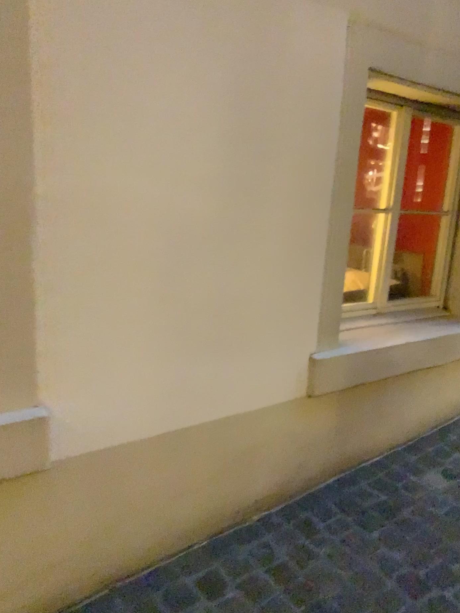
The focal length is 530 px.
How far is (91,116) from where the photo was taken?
1334 mm

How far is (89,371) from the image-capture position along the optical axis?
4.85ft

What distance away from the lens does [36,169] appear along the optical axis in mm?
1288

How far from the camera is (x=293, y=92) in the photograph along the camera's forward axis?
5.59ft

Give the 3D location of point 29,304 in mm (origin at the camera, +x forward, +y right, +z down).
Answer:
(1346, -507, -6)

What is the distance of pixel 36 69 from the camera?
1244mm

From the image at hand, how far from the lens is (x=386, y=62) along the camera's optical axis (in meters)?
1.94

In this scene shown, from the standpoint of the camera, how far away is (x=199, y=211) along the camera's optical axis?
159 centimetres

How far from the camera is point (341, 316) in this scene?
2.36 meters

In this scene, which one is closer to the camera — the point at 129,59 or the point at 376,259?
the point at 129,59

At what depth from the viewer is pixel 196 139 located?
153 cm

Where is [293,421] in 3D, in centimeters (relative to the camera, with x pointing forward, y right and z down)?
(201, 24, 43)

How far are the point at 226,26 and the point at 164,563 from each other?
1.67 metres

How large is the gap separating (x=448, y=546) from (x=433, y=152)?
1986mm

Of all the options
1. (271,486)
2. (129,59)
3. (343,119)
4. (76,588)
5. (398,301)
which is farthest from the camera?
(398,301)

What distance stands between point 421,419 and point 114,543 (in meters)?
1.55

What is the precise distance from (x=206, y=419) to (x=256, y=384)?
224mm

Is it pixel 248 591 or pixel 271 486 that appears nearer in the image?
pixel 248 591

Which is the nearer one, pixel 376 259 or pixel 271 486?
pixel 271 486

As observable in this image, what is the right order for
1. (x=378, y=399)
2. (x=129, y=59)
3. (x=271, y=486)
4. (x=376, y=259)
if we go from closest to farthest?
1. (x=129, y=59)
2. (x=271, y=486)
3. (x=378, y=399)
4. (x=376, y=259)

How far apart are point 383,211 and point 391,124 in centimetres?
39

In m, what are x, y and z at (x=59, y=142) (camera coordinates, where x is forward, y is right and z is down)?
(1.30, -0.42, -0.40)

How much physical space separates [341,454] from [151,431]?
0.94 metres
